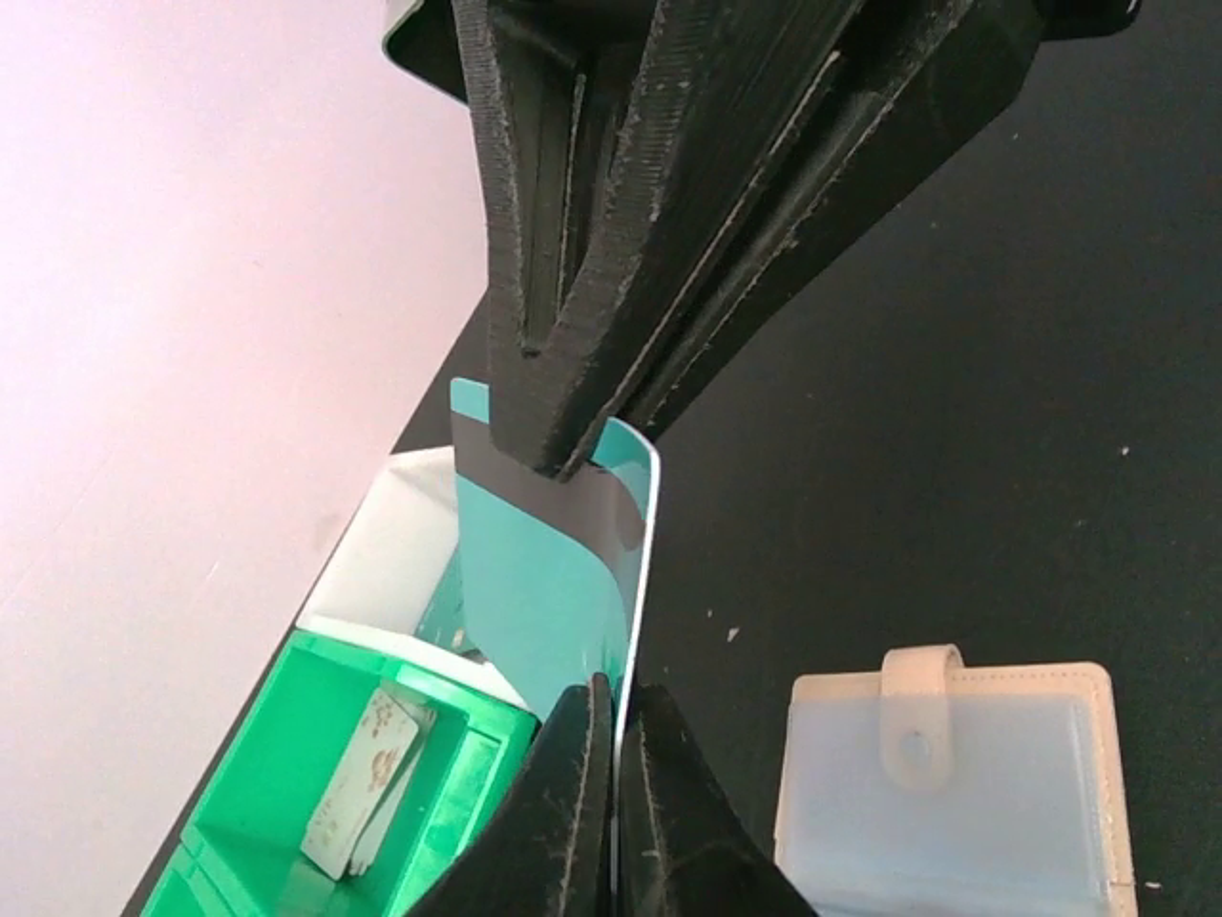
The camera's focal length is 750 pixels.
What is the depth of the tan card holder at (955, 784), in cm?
22.9
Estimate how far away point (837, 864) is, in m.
0.235
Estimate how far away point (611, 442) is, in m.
0.098
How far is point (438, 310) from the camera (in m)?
0.759
